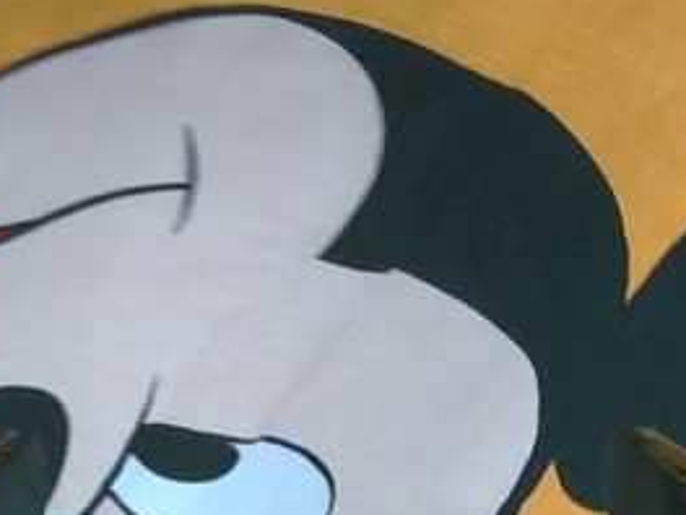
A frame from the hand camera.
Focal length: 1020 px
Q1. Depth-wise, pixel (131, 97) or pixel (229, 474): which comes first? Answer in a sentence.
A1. The nearer one is pixel (131, 97).

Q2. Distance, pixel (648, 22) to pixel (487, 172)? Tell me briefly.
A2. Just about 4.7 centimetres.

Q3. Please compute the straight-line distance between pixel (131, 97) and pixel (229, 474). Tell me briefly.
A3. Best guess: 11.8 centimetres.

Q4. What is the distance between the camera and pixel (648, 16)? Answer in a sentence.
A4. The depth is 22.6 centimetres.

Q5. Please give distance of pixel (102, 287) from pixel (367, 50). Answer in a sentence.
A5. They're about 7.3 centimetres apart.

